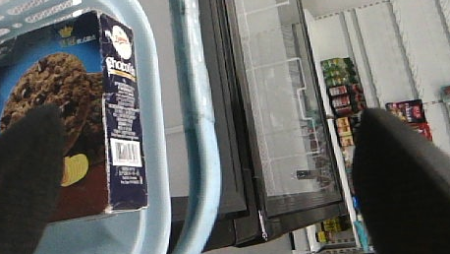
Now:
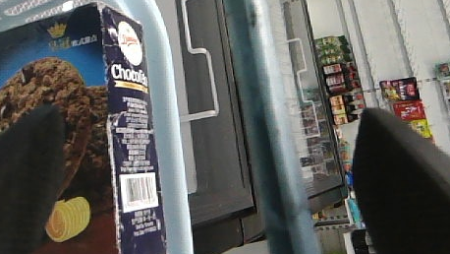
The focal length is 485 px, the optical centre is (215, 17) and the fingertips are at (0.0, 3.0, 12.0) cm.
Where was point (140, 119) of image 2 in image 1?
[128, 100]
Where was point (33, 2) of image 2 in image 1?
[48, 11]
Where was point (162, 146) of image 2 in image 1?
[146, 123]
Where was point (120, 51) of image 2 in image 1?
[113, 47]
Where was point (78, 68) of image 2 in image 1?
[81, 60]
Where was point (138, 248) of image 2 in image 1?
[123, 193]
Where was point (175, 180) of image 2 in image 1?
[157, 152]
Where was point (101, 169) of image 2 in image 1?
[97, 133]
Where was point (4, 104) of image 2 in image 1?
[25, 88]
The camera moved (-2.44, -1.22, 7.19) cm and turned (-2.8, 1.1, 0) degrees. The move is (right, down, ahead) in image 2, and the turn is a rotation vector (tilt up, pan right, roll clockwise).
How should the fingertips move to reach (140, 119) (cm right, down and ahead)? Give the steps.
Match in image 1: (128, 100)
Lens distortion: small
With the camera's turn undone = (128, 100) rotated by (2.8, -1.1, 0) degrees = (119, 76)
Disparity in y = 76 - 119 = -43 px
Pixels from centre = 76 - 17 = 59 px
Depth = (focal length * move down - pixels from centre * move ahead) / disparity = (485 * (-1.22) - 59 * 7.19) / (-43) = (-591.7 - 424.21) / (-43) = -1015.91 / (-43) = 23.6 cm
Right of the camera = (x - centre x) * depth / focal length = (140 - 215) * 23.6 / 485 = -3.6 cm
Down from the camera = (y - centre y) * depth / focal length = (119 - 17) * 23.6 / 485 = 5.0 cm
From the fingertips = (right, down, depth) - fingertips = (-3.6, 5.0, 23.6) - (0.0, 3.0, 12.0) = (-3.6, 2.0, 11.6) cm
Between the fingers? no
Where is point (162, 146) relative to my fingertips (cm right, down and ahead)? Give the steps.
Match in image 1: (146, 123)
Lens distortion: small
With the camera's turn undone = (146, 123) rotated by (2.8, -1.1, 0) degrees = (137, 99)
Disparity in y = 99 - 146 = -47 px
Pixels from centre = 99 - 17 = 82 px
Depth = (focal length * move down - pixels from centre * move ahead) / disparity = (485 * (-1.22) - 82 * 7.19) / (-47) = (-591.7 - 589.58) / (-47) = -1181.28 / (-47) = 25.1 cm
Right of the camera = (x - centre x) * depth / focal length = (162 - 215) * 25.1 / 485 = -2.7 cm
Down from the camera = (y - centre y) * depth / focal length = (146 - 17) * 25.1 / 485 = 6.7 cm
From the fingertips = (right, down, depth) - fingertips = (-2.7, 6.7, 25.1) - (0.0, 3.0, 12.0) = (-2.7, 3.7, 13.1) cm
Between the fingers? no
